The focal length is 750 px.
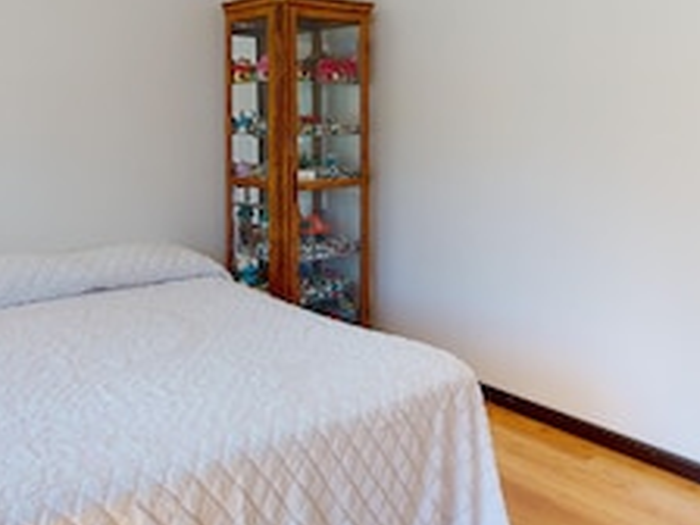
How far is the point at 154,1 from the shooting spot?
329cm

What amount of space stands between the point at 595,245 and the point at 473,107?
80 centimetres

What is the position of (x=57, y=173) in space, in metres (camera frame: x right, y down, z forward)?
(-1.28, -0.40, 3.14)

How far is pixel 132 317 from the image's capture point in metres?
2.63

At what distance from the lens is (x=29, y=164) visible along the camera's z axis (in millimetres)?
3051

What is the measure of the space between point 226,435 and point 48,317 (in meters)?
1.17

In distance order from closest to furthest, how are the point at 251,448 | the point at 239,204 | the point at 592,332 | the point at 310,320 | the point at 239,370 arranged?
the point at 251,448 → the point at 239,370 → the point at 310,320 → the point at 592,332 → the point at 239,204

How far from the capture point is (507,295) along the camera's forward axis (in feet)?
11.0

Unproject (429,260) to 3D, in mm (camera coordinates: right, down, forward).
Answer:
(355, -35, 3684)

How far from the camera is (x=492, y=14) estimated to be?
320cm

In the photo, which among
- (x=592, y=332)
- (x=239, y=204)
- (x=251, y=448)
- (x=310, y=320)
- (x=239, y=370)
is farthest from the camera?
(x=239, y=204)

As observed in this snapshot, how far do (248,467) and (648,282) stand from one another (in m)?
1.79

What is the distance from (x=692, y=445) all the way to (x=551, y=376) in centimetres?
56

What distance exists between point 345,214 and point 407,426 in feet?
6.51

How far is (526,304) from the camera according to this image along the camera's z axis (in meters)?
3.30

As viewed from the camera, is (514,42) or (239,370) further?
(514,42)

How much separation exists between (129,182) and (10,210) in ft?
1.79

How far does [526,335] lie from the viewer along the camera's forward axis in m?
3.33

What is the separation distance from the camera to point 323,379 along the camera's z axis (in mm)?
2088

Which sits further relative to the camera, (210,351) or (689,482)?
(689,482)

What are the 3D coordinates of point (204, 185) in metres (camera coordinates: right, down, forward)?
(-0.73, -0.39, 3.63)

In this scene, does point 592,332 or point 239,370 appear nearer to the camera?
point 239,370

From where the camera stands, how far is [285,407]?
191 centimetres
